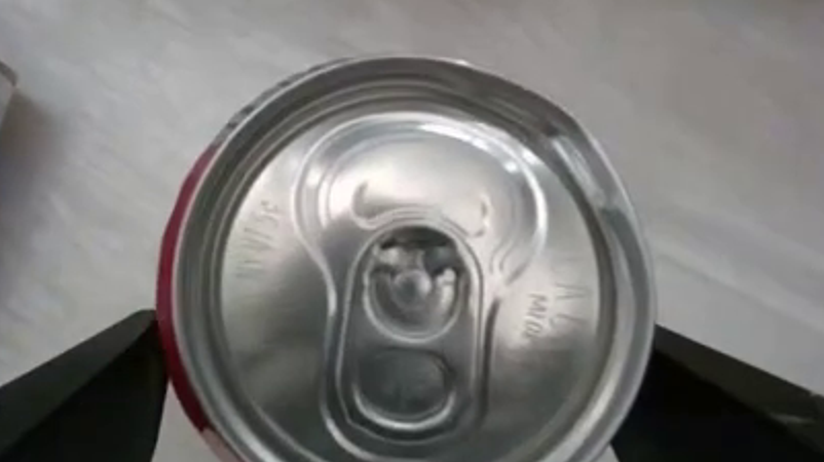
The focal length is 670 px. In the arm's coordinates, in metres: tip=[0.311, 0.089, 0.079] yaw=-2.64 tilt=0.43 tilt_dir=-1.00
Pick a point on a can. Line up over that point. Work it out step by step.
Can: at (405, 294)
Spot straight below the gripper: (387, 342)
Gap right in the picture ~ 0.000 m
Gap up in the picture ~ 0.009 m
Picture right, in the arm's axes = (cos(yaw), sin(yaw)) = (cos(-2.64), sin(-2.64)) = (-0.877, -0.481)
Picture up, in the arm's axes = (-sin(yaw), cos(yaw)) = (0.481, -0.877)
Move = gap right * picture right + gap up * picture up = 0.000 * (-0.877, -0.481) + 0.009 * (0.481, -0.877) = (0.004, -0.008) m
New position = tip + move = (0.311, 0.089) + (0.004, -0.008) = (0.315, 0.081) m
Length of the move = sqrt(0.004**2 + (-0.008)**2) = 0.009 m
Lined up already (within 0.02 m)? 0.009 < 0.02, so yes
